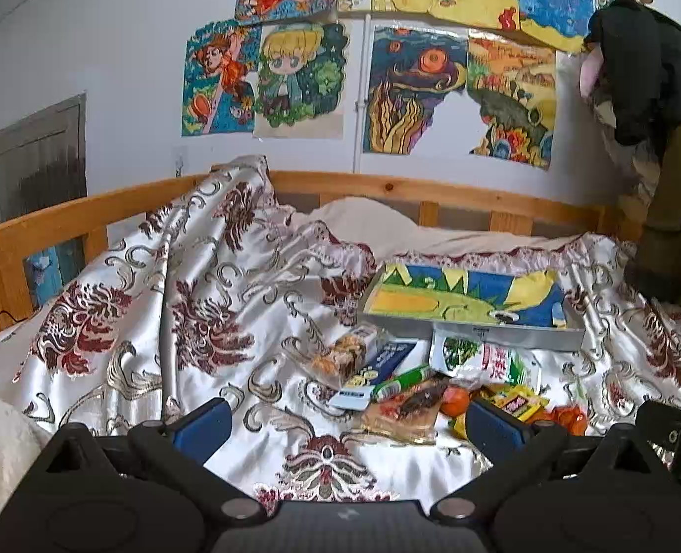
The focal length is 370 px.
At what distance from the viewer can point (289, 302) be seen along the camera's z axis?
550 millimetres

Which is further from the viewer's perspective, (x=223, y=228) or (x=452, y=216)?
(x=452, y=216)

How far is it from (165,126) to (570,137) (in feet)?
4.04

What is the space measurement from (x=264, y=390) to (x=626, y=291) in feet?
2.25

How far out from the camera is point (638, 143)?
0.53 metres

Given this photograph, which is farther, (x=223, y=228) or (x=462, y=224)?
(x=462, y=224)

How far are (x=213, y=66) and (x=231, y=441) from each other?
1070 mm

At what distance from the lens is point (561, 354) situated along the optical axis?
46.6 cm

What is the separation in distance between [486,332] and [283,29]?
97.0cm

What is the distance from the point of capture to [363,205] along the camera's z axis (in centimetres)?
90.5

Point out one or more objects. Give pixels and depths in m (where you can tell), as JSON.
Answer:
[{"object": "patterned satin bedspread", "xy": [187, 325]}, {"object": "orange round sweet", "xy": [455, 399], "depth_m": 0.385}]

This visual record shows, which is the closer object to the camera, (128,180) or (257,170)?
(257,170)

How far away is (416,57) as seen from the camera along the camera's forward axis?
864mm

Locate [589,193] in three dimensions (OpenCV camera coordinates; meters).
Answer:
(0.725, -0.265, 0.880)

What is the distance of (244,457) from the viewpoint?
287mm

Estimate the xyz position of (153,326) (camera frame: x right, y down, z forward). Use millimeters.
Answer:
(-186, 46, 330)

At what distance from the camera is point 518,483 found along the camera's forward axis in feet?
0.20

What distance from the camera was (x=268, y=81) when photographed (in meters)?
0.94
